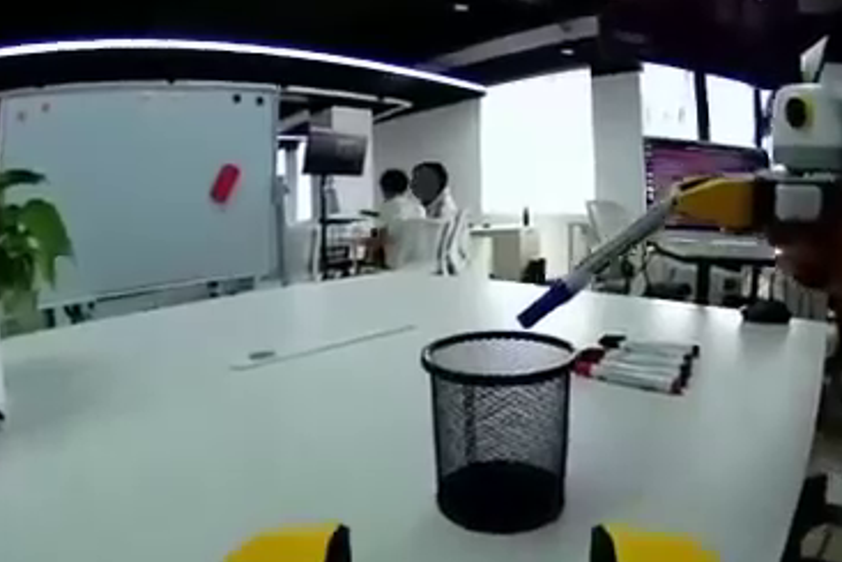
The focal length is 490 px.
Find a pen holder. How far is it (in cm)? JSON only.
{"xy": [500, 381], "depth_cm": 24.1}
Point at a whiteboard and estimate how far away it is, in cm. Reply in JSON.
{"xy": [132, 160], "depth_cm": 108.7}
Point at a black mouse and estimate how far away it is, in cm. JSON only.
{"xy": [771, 312], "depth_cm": 71.6}
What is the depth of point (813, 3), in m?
2.343
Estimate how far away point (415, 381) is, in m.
0.526
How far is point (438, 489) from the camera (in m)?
0.290
